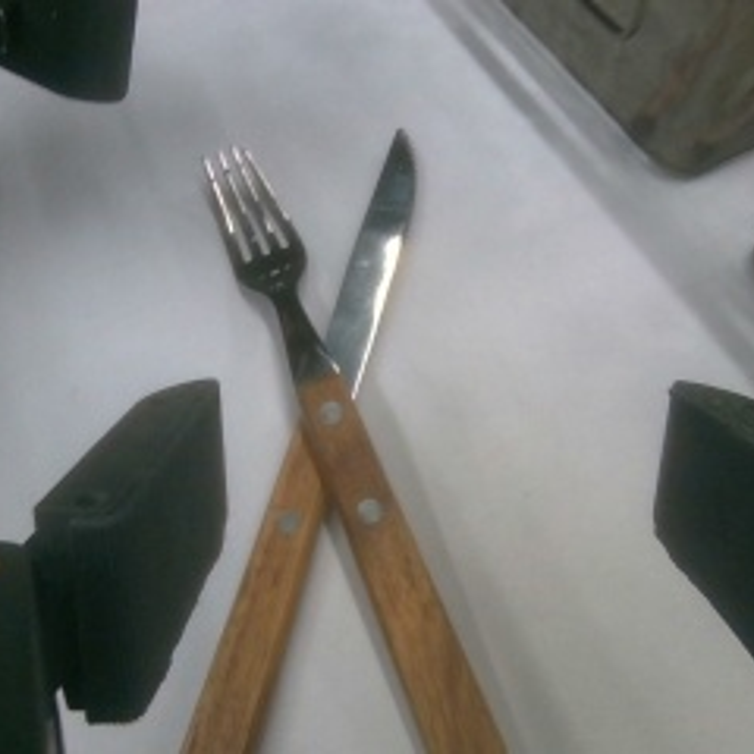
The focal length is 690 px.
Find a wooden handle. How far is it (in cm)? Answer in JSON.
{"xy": [234, 705], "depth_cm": 15.2}
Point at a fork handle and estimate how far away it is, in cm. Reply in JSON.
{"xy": [450, 714], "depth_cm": 14.6}
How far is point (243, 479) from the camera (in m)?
0.19
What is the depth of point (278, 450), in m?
0.19
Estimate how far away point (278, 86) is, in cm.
26.6
